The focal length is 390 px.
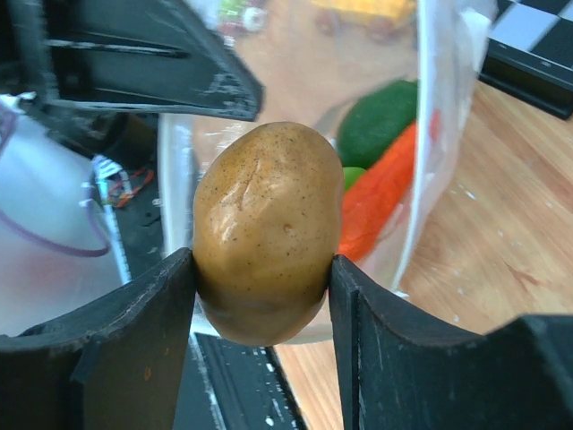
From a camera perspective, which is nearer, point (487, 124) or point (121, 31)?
point (121, 31)

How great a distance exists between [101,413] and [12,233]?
0.607m

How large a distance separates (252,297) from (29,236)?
0.537 metres

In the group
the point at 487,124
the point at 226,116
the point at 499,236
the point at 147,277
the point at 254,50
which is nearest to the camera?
the point at 147,277

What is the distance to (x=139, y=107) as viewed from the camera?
6.13 inches

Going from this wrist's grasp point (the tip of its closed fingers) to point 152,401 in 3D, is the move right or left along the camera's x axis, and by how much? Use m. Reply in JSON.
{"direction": "left", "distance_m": 0.025}

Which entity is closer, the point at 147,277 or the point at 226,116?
the point at 147,277

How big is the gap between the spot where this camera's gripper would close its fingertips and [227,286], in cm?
2.7

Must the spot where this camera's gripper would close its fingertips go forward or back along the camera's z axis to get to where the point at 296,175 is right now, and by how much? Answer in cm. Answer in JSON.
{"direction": "back", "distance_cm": 2.5}

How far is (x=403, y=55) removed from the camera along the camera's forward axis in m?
0.385

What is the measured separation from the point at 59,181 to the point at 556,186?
589mm

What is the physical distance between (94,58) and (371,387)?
15.2cm

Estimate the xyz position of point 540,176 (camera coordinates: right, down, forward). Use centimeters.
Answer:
(19.8, -3.0, 30.2)

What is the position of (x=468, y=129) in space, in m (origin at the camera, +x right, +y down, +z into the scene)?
(0.158, -0.074, 0.336)

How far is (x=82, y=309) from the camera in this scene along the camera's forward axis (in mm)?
88

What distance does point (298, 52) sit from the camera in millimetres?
442

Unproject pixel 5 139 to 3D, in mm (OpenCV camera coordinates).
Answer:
(-484, -131, 644)

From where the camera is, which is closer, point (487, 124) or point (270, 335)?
point (270, 335)

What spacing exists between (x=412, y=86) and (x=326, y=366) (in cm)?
23.9

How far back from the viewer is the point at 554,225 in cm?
28.8

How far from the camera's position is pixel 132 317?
0.084 meters

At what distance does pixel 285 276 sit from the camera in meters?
0.124

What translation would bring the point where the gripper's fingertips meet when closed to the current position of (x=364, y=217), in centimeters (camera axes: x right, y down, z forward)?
(6.2, -1.6, 10.9)

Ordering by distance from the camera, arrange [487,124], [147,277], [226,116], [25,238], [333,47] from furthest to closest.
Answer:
[25,238] > [333,47] > [487,124] > [226,116] > [147,277]

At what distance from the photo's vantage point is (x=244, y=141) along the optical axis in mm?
131

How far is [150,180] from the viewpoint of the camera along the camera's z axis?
46.1 centimetres

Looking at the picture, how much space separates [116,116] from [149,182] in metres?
0.088
